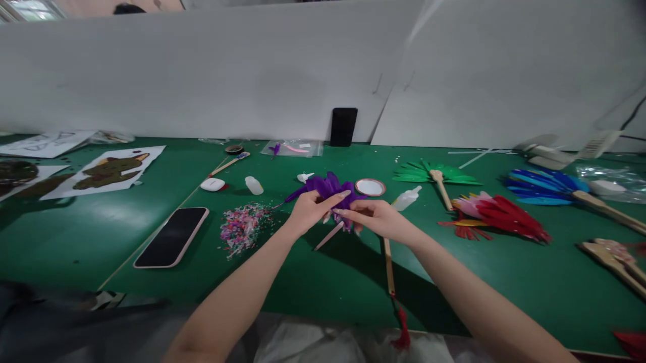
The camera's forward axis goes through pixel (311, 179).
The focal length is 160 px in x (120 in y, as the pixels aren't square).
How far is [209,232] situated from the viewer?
333 millimetres

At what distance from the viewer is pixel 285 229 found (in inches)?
9.55

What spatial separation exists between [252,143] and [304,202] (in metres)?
0.496

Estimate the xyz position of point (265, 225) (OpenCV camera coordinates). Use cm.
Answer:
(-9.9, 12.9, 34.0)

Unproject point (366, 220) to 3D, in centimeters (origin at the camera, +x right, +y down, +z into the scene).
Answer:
(7.9, 7.8, 23.0)

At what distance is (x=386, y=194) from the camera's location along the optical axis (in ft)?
1.299

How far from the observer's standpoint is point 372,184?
41.6 cm

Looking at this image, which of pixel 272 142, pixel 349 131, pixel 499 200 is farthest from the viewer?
pixel 272 142

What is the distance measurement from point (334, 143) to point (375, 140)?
0.491 ft

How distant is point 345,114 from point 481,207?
1.499 ft

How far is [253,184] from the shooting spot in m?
0.383

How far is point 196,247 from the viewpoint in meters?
0.311

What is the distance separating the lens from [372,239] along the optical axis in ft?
1.000

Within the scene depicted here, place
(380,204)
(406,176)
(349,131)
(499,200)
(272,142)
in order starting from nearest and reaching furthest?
(380,204) < (499,200) < (406,176) < (349,131) < (272,142)

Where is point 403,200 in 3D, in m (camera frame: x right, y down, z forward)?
(0.184, 0.056, 0.320)

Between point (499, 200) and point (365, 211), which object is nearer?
point (365, 211)

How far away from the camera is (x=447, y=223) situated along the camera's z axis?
1.090 feet

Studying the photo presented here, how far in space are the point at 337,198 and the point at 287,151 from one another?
1.225ft

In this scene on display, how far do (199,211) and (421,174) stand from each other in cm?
58.5

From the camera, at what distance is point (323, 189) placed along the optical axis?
0.861 ft

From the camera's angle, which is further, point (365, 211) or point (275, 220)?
point (275, 220)

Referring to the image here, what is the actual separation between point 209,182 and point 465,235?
60.2 cm

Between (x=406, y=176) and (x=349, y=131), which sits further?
(x=349, y=131)
